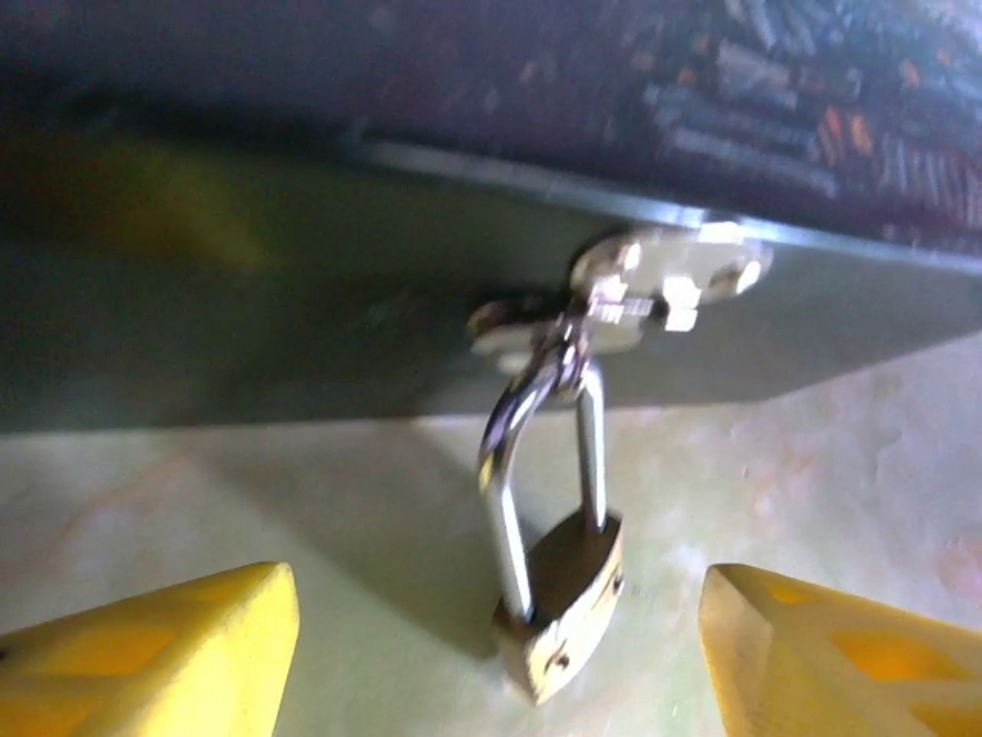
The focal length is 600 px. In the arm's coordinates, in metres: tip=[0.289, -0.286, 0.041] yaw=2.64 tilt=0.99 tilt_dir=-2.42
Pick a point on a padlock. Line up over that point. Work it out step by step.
Padlock: at (563, 596)
Where the gripper would land: (497, 556)
Error right in the picture ≈ 0.014 m
Error up in the picture ≈ -0.005 m
Picture right, in the arm's axes = (cos(yaw), sin(yaw)) = (cos(2.64), sin(2.64)) = (-0.877, 0.481)
Picture up, in the arm's axes = (-sin(yaw), cos(yaw)) = (-0.481, -0.877)
Move = error right × picture right + error up × picture up = 0.014 × (-0.877, 0.481) + (-0.005) × (-0.481, -0.877) = (-0.010, 0.011) m
New position = tip + move = (0.289, -0.286) + (-0.010, 0.011) = (0.279, -0.275) m
Length of the move = √((-0.010)² + 0.011²) = 0.015 m
Lined up already (within 0.02 m)? 0.015 < 0.02, so yes
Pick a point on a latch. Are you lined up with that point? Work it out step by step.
Latch: at (645, 283)
Where the gripper would land: (497, 556)
Error right in the picture ≈ -0.009 m (measured parallel to the ground, though from here the point appears right of the landing spot)
Error up in the picture ≈ 0.022 m
Picture right, in the arm's axes = (cos(yaw), sin(yaw)) = (cos(2.64), sin(2.64)) = (-0.877, 0.481)
Picture up, in the arm's axes = (-sin(yaw), cos(yaw)) = (-0.481, -0.877)
Move = error right × picture right + error up × picture up = -0.009 × (-0.877, 0.481) + 0.022 × (-0.481, -0.877) = (-0.003, -0.024) m
New position = tip + move = (0.289, -0.286) + (-0.003, -0.024) = (0.286, -0.310) m
Length of the move = √((-0.003)² + (-0.024)²) = 0.024 m
Lined up (within 0.02 m)? 0.024 ≥ 0.02, so no
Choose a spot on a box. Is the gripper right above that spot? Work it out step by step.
Box: at (232, 307)
Where the gripper would land: (497, 556)
Error right in the picture ≈ -0.045 m
Error up in the picture ≈ 0.018 m
Picture right, in the arm's axes = (cos(yaw), sin(yaw)) = (cos(2.64), sin(2.64)) = (-0.877, 0.481)
Picture up, in the arm's axes = (-sin(yaw), cos(yaw)) = (-0.481, -0.877)
Move = error right × picture right + error up × picture up = -0.045 × (-0.877, 0.481) + 0.018 × (-0.481, -0.877) = (0.031, -0.037) m
New position = tip + move = (0.289, -0.286) + (0.031, -0.037) = (0.320, -0.323) m
Length of the move = √(0.031² + (-0.037)²) = 0.048 m
Lined up (within 0.02 m)? 0.048 ≥ 0.02, so no
